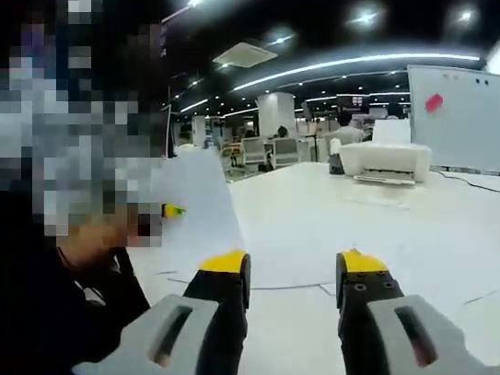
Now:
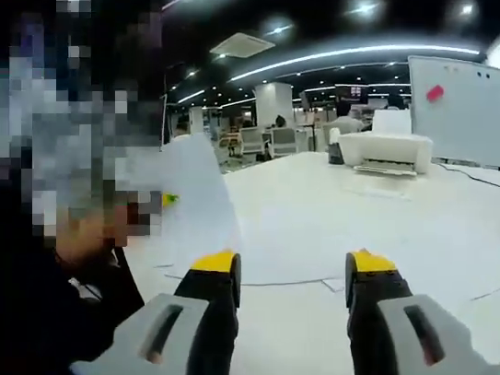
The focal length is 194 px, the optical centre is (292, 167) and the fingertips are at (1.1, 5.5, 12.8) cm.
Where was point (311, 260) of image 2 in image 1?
[309, 265]
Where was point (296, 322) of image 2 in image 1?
[293, 325]
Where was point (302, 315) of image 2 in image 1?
[299, 318]
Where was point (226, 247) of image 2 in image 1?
[234, 249]
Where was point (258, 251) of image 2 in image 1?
[260, 258]
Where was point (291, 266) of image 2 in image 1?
[291, 272]
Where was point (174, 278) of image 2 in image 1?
[180, 282]
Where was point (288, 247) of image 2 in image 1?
[288, 254]
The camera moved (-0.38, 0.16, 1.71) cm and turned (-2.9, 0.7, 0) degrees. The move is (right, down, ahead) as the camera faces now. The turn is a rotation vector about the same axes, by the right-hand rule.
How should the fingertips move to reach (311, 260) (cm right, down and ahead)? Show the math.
Same point in image 1: (309, 265)
Lens distortion: small
Corrected for the turn = (309, 265) rotated by (2.9, -0.7, 0) degrees = (306, 253)
Disparity in y = 253 - 260 = -7 px, too small to triangulate
Depth ≈ 28.6 cm
Right of the camera ≈ 3.0 cm
Down from the camera ≈ 14.8 cm
Offset = (right, down, depth) - fingertips = (3.0, 14.8, 28.6) - (1.1, 5.5, 12.8) = (1.9, 9.3, 15.8) cm
Would the fingertips close on that exact spot? no
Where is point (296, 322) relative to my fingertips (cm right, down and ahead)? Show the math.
Same point in image 1: (293, 325)
Lens distortion: too large to triangulate
Depth ≈ 16.9 cm
Right of the camera ≈ 0.4 cm
Down from the camera ≈ 17.7 cm
Offset = (right, down, depth) - fingertips = (0.4, 17.7, 16.9) - (1.1, 5.5, 12.8) = (-0.7, 12.2, 4.1) cm
Would the fingertips close on that exact spot? no
